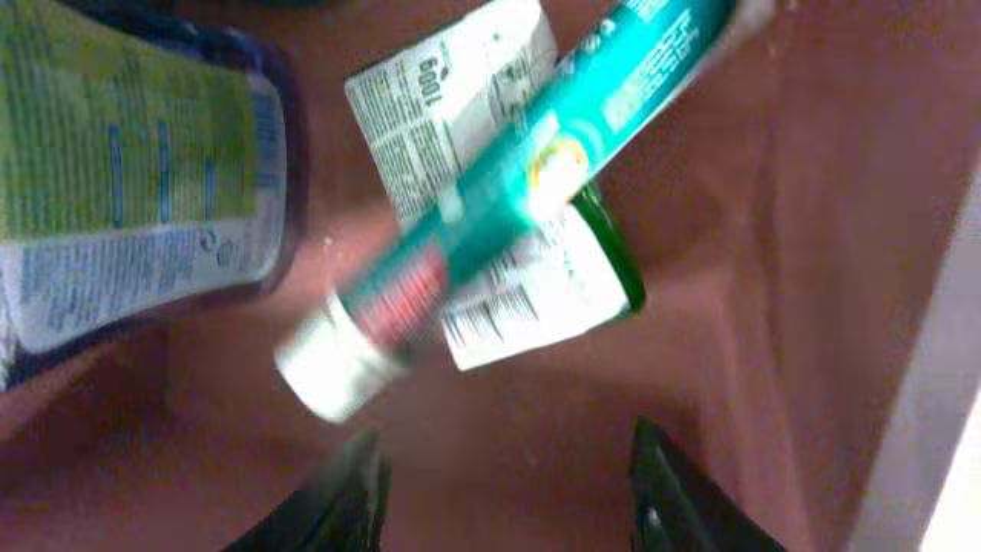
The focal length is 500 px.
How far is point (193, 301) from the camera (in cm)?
12.2
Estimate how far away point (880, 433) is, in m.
0.074
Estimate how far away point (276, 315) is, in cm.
17.5
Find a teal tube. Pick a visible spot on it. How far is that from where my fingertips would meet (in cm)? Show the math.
Where the fingertips would meet: pixel (485, 457), depth ~ 9.5 cm
Teal tube: pixel (629, 69), depth ~ 10.4 cm
Forward = object depth - fingertip depth = 10.4 - 9.5 = 0.9 cm
Right of the fingertips ~ 3.0 cm
Down from the fingertips ~ -7.8 cm
Distance = sqrt(forward**2 + right**2 + down**2) = sqrt(0.9**2 + 3.0**2 + (-7.8)**2) = 8.4 cm
